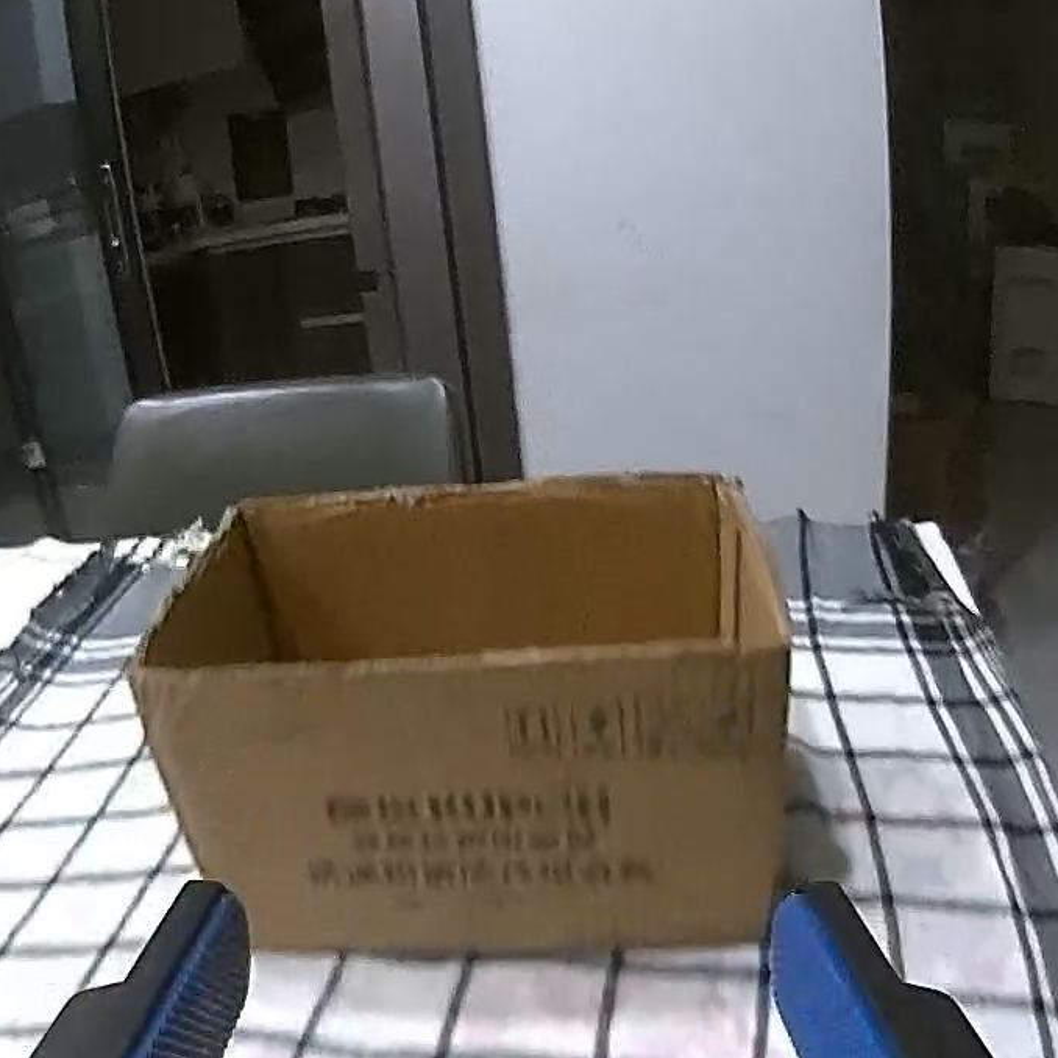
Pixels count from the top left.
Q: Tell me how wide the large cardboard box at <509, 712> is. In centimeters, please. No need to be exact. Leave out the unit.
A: 22
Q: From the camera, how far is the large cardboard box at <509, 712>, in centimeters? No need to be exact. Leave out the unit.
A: 31
